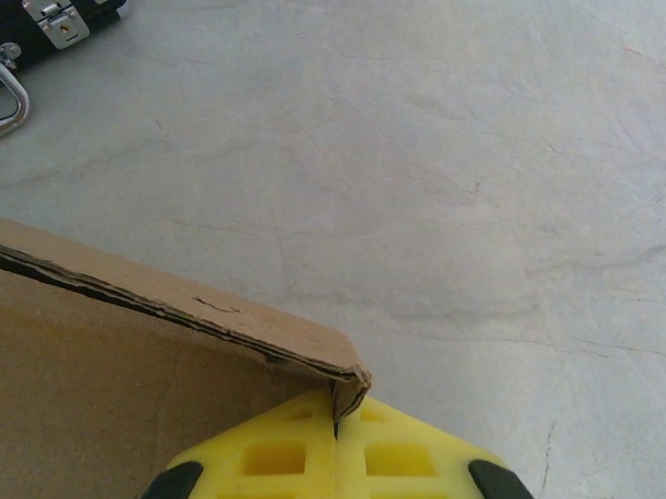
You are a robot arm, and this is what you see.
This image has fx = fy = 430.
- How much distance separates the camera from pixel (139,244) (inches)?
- Looks like 10.9 inches.
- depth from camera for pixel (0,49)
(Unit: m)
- Close to 0.286 meters.
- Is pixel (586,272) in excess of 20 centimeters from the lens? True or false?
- true
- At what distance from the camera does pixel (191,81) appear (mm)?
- The depth is 316 millimeters.
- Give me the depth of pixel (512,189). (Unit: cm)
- 28.9 centimeters.
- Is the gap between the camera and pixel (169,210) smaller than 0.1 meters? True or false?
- false
